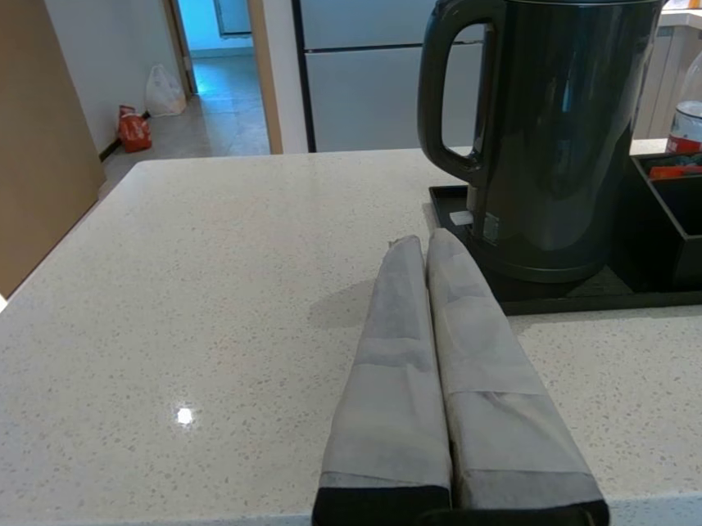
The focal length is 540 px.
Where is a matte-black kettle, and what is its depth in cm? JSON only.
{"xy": [568, 29], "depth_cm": 38.7}
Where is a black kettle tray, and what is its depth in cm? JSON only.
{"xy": [616, 289], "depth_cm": 49.8}
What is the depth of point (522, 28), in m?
0.403
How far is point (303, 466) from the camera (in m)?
0.348
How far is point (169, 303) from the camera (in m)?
0.503
